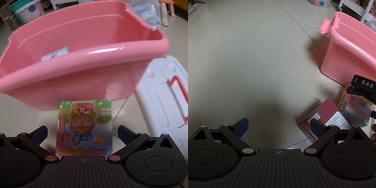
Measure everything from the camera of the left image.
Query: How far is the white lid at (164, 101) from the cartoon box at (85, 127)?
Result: 18.3 cm
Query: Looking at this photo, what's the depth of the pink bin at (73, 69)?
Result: 9.6 cm
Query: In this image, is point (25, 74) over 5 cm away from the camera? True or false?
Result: True
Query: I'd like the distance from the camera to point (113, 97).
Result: 22.0 cm
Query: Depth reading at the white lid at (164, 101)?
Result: 20.4 cm
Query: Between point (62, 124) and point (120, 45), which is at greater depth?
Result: Point (62, 124)
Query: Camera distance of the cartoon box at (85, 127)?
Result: 14.5 cm
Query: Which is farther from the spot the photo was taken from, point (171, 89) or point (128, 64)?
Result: Point (171, 89)
